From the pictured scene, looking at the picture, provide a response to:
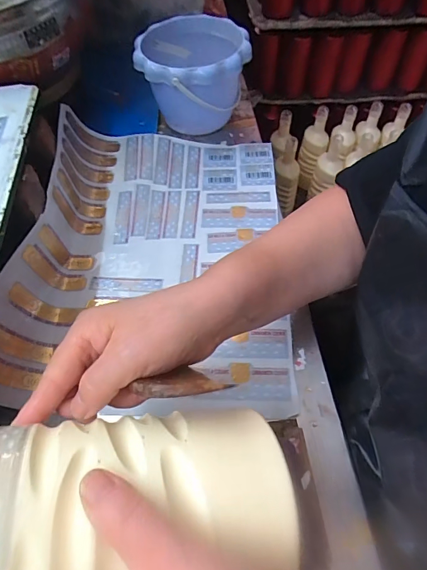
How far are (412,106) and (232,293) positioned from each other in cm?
116.6

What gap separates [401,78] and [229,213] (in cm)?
104.7

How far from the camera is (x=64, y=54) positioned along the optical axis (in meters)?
0.487

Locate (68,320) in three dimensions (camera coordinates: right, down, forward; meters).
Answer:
(-0.159, 0.039, 0.430)

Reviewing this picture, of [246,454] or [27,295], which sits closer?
[246,454]

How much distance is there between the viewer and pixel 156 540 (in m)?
0.175

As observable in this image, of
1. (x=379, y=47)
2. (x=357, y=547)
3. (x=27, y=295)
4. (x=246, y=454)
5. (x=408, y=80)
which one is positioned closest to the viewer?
(x=246, y=454)

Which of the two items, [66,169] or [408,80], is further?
[408,80]

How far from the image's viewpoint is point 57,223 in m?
0.442

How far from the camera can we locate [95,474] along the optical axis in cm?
19.0

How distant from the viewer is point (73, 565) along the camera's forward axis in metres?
0.187

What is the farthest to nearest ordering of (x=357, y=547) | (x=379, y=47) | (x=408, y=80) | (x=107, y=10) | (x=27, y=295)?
(x=408, y=80) > (x=379, y=47) > (x=107, y=10) > (x=27, y=295) > (x=357, y=547)

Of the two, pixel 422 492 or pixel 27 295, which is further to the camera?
pixel 27 295

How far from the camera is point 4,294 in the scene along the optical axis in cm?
38.2

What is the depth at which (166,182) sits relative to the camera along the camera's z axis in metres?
0.541

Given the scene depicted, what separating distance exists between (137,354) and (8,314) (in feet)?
0.713

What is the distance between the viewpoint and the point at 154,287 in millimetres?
446

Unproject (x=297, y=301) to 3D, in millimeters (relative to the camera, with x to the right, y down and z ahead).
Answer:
(72, 14, 337)

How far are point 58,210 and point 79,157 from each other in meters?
0.113

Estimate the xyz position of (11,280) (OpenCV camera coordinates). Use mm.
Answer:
(-199, -5, 388)

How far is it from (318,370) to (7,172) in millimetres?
352

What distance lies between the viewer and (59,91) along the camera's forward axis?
531mm

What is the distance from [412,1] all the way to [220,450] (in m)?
1.223
